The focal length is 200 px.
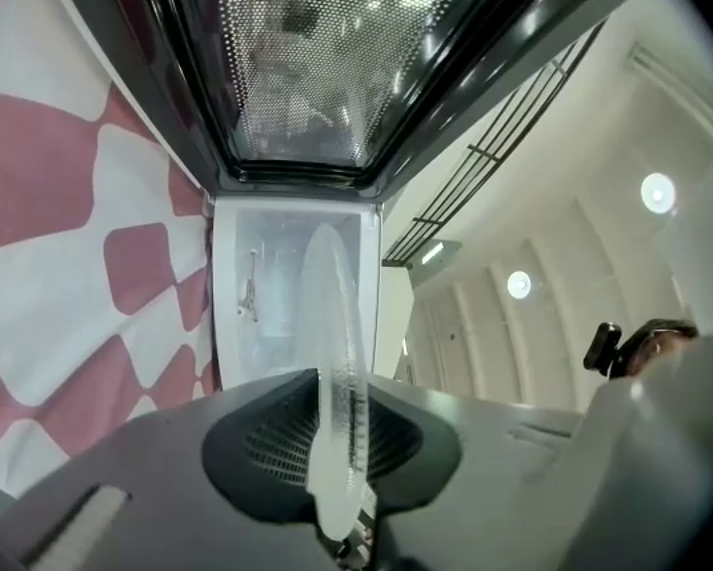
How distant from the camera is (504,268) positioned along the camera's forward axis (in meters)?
3.148

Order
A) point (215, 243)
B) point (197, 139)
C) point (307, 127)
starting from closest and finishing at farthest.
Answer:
1. point (197, 139)
2. point (307, 127)
3. point (215, 243)

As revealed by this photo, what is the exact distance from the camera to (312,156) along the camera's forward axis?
0.620 ft

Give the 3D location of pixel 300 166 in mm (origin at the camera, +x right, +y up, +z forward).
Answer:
(-60, 135, 199)

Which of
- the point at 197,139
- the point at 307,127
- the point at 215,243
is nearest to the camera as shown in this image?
the point at 197,139

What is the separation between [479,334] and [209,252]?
165.58 inches

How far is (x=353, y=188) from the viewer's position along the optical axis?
0.745 ft

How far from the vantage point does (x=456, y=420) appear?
64mm

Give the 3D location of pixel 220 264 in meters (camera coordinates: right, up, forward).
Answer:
(-0.180, 0.027, 0.231)

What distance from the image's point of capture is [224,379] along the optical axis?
24.9cm

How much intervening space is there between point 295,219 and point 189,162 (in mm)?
161

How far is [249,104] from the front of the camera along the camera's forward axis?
112 mm

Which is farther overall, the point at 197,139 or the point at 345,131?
the point at 345,131

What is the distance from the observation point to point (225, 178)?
17.1 cm

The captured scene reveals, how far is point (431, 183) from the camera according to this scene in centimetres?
221.7

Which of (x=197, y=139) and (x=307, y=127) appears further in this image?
(x=307, y=127)

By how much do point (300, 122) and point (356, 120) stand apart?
0.162ft

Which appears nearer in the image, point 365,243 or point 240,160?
point 240,160

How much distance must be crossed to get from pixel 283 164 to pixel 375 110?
4.52 inches

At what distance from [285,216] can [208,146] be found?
0.150 meters

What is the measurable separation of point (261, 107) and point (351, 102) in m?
0.073

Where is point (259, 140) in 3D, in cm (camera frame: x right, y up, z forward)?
(-9.0, 14.1, 15.4)

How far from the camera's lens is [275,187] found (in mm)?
206
